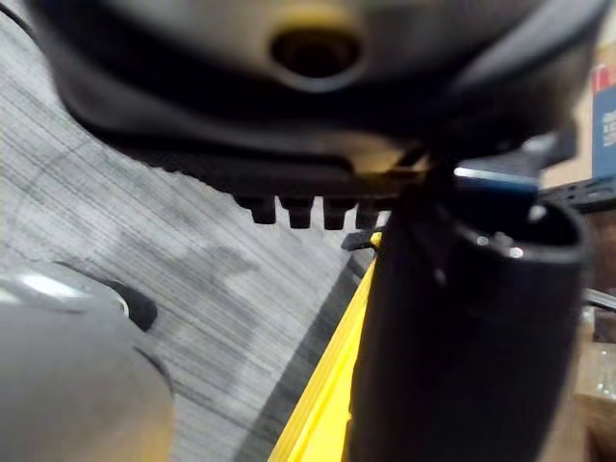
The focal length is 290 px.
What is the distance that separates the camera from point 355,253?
33.93 inches

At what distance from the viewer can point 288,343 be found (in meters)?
0.71

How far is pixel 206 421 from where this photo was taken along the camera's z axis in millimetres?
599

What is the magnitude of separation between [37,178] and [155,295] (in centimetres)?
28.1

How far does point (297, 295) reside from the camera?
741 mm

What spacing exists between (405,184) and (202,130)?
0.04 m

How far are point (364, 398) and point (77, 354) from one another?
0.11 meters

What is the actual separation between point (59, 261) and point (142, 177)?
207 millimetres

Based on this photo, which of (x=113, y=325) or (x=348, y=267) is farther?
(x=348, y=267)

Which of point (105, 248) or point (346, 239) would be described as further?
point (346, 239)

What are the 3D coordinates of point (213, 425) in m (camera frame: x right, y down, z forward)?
(-0.226, 0.368, 0.605)

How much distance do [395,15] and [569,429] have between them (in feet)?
1.74

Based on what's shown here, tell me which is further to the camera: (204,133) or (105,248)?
(105,248)

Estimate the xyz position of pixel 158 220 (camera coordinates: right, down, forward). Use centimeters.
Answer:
(-33.1, -5.8, 58.5)

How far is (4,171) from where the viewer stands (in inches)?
18.40

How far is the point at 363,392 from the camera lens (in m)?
0.07

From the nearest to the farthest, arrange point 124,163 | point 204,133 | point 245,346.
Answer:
point 204,133 → point 124,163 → point 245,346

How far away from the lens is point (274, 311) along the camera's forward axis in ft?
2.31

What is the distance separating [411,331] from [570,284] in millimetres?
26

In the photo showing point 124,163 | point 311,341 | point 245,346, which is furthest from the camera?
point 311,341

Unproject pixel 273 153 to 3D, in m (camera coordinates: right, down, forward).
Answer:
(-0.009, -0.018, 0.053)

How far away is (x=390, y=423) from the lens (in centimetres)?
6.1

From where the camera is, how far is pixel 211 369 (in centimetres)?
61.3
